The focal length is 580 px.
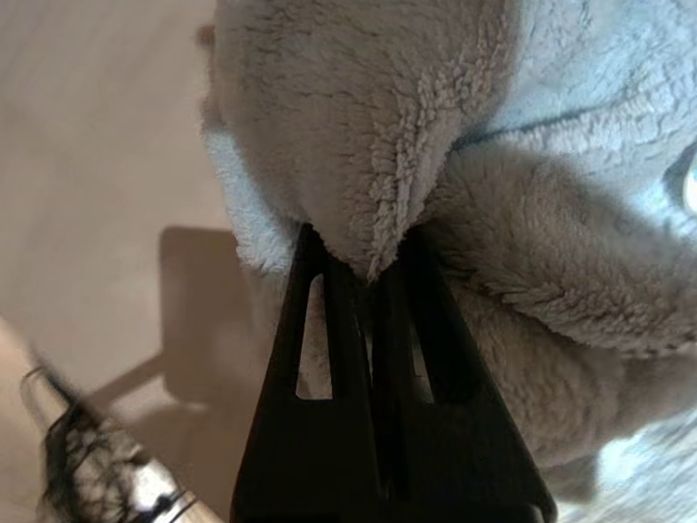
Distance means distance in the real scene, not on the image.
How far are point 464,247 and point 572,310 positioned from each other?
2.7 cm

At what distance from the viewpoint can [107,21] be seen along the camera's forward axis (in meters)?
0.16

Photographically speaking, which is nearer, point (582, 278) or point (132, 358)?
point (582, 278)

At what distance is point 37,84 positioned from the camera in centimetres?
16.8

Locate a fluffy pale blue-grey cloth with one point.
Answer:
(494, 99)

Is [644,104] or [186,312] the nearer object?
[644,104]

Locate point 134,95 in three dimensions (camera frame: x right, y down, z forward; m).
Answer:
(-0.062, -0.048, 0.162)

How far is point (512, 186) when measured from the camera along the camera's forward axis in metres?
0.13

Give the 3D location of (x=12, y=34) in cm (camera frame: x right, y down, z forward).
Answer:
(-10.3, -7.0, 16.7)

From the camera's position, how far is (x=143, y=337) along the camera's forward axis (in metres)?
0.18

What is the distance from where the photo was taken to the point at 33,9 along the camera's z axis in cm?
16.4

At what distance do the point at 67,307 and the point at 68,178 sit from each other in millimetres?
42

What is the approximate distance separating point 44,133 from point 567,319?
156 mm

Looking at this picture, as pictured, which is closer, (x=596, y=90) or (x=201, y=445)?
(x=596, y=90)

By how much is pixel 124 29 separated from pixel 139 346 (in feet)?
0.31

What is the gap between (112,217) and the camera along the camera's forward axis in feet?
0.56

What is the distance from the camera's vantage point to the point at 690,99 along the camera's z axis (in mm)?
137

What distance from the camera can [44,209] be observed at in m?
0.17
